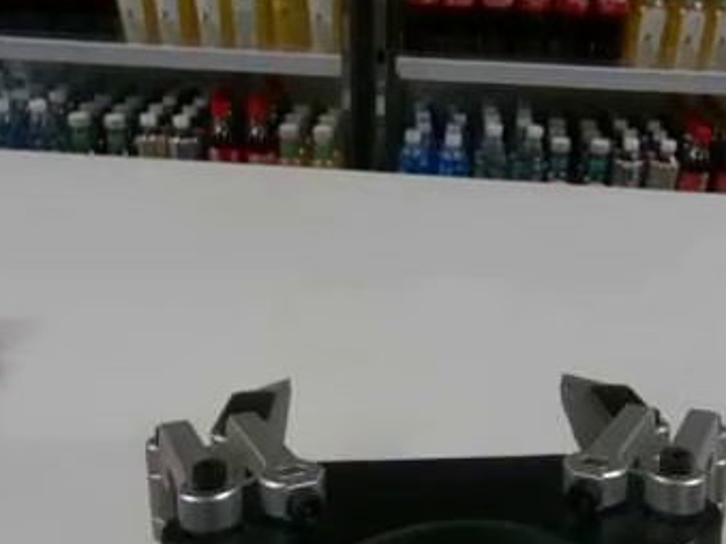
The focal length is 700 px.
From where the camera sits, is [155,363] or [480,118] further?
[480,118]

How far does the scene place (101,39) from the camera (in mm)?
1396

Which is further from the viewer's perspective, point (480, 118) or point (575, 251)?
point (480, 118)

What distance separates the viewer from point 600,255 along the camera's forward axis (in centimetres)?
50.3

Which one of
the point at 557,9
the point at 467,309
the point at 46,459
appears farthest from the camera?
the point at 557,9

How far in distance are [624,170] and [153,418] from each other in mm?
1206

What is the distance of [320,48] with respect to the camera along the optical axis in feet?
4.45

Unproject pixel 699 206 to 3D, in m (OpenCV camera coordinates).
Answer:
(0.288, -0.056, 0.573)

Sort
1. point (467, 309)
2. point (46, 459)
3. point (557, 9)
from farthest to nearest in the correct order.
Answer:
point (557, 9), point (467, 309), point (46, 459)

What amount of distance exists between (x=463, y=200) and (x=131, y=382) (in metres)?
0.31

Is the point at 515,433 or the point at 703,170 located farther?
the point at 703,170

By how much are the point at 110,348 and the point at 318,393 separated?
122mm

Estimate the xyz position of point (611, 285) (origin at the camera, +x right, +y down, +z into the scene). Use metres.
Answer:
(0.171, 0.010, 0.467)

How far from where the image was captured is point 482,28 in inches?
52.02

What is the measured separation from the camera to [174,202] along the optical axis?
1.870 ft

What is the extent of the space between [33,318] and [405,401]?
0.23 metres

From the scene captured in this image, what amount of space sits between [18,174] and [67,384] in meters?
0.31

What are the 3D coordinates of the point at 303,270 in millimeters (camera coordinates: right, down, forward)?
(-39, 0, 480)

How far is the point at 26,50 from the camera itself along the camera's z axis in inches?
54.78

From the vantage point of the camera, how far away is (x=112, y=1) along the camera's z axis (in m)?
1.38

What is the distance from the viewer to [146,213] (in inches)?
21.85

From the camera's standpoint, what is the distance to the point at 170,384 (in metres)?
0.37

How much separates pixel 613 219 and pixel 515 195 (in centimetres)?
8.6
